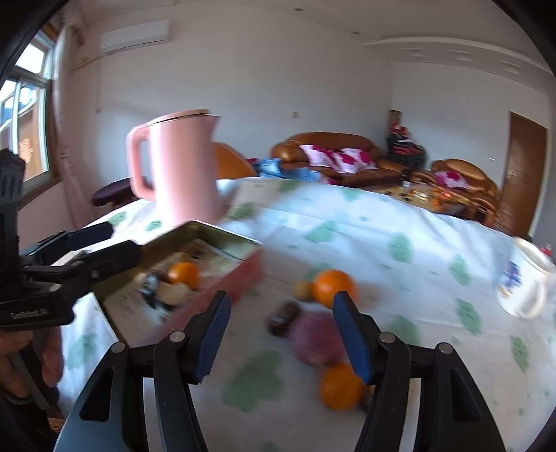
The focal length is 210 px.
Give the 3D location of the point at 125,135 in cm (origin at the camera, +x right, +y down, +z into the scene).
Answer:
(-167.0, -111.5, 163.5)

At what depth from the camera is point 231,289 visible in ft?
0.728

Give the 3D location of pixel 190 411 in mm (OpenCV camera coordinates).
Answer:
(-25, 48, 41)

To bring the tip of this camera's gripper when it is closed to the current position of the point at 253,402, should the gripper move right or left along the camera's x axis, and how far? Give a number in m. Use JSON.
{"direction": "left", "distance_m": 0.024}

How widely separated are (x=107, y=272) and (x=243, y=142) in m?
2.668

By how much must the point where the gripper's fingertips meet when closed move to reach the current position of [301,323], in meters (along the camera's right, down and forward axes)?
(0.016, 0.033, 0.037)

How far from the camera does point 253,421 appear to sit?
121mm

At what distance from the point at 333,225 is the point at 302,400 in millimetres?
298

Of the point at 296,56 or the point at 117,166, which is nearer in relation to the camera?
the point at 117,166

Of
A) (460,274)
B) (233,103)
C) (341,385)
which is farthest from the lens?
(233,103)

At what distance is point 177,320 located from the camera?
0.164 meters

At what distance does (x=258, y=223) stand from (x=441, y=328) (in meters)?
0.350

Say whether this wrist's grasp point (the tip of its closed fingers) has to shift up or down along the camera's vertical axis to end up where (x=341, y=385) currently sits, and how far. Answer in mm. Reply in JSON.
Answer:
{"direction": "down", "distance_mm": 71}

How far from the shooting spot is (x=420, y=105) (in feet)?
9.523

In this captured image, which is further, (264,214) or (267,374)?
(264,214)

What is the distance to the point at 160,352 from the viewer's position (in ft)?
0.200

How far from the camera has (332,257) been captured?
0.316 m

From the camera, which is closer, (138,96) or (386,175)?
(138,96)

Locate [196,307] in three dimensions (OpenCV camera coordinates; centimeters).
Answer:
(-7.9, 6.3, 18.1)

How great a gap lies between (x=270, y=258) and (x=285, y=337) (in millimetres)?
139

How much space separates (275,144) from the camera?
2.633m

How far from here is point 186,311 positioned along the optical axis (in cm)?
17.1

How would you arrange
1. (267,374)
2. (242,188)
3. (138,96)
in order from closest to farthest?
(267,374) → (242,188) → (138,96)

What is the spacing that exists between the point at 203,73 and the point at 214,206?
7.892 ft

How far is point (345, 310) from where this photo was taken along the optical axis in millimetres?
95

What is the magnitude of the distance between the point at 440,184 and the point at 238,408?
3433 millimetres

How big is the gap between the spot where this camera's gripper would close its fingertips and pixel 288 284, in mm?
139
